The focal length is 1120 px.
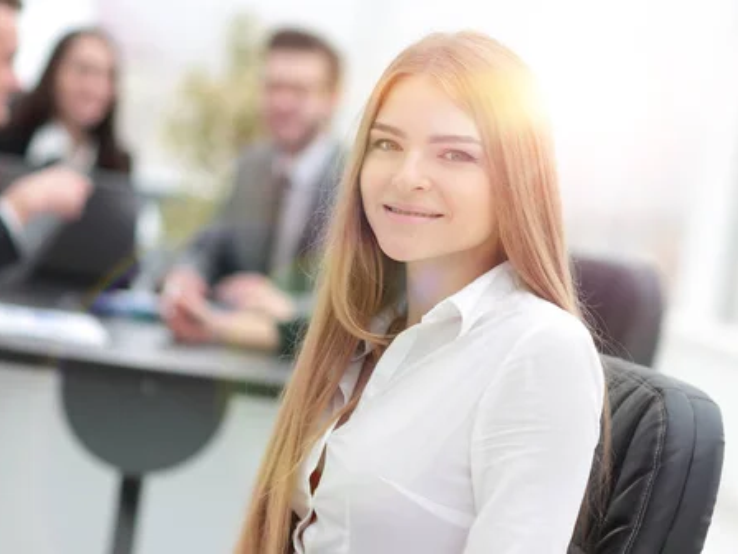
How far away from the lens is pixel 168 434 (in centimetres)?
253

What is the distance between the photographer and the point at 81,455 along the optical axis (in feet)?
8.56

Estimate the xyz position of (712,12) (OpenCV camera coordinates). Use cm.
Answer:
(159, -123, 526)

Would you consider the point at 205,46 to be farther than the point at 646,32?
Yes

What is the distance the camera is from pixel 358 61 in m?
7.05

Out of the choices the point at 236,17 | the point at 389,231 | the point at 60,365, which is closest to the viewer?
the point at 389,231

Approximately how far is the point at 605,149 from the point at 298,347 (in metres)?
4.52

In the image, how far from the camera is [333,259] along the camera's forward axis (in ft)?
3.97

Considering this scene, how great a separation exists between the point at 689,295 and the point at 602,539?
4557 millimetres

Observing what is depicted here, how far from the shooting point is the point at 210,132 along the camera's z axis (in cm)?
583

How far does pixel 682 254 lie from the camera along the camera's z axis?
219 inches

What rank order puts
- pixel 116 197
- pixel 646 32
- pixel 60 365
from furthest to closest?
pixel 646 32, pixel 116 197, pixel 60 365

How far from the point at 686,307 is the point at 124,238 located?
10.6 ft

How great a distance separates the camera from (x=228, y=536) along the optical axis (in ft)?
8.70

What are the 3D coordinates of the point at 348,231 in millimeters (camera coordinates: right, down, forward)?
(-22, -48, 1188)

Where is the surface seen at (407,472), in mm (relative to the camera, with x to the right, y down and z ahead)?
(35, 178, 1021)

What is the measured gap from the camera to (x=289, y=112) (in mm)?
3717

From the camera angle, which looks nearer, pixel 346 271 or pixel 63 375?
pixel 346 271

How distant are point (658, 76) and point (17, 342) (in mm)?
3941

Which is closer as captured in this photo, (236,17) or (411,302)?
(411,302)

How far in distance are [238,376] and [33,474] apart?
67 centimetres

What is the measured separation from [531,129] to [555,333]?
190 millimetres

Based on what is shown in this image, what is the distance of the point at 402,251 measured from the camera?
1085 mm
